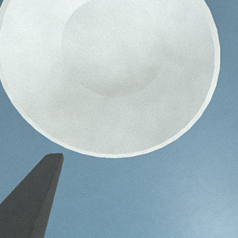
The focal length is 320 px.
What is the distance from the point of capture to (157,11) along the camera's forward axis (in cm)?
18.8

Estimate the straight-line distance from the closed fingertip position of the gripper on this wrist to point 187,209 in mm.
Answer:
182

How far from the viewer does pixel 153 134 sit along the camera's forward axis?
0.686ft

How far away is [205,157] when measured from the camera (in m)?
0.249

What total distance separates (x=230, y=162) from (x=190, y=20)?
128 mm

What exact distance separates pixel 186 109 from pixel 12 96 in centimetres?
10.6

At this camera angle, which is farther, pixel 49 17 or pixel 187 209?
pixel 187 209

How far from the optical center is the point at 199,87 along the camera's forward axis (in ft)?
0.621

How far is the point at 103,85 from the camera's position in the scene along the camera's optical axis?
0.220m

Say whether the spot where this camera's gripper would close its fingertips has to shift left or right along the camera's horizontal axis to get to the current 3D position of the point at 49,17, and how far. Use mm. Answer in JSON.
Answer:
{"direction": "left", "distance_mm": 53}

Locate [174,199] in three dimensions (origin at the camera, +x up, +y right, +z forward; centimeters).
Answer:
(-7.1, 4.9, 27.5)

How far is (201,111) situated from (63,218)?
17.6 cm

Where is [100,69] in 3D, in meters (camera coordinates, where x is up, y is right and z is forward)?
(0.033, -0.012, 0.214)

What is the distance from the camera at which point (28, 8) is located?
0.179m

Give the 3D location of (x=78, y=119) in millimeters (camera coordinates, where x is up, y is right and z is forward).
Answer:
(-1, -27, 218)

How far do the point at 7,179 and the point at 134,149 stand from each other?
0.418ft

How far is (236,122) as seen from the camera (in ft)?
0.757

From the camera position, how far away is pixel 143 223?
29.3 centimetres

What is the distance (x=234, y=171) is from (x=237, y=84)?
0.259ft

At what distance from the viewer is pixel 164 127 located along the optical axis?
0.677 ft

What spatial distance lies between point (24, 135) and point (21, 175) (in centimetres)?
4.1
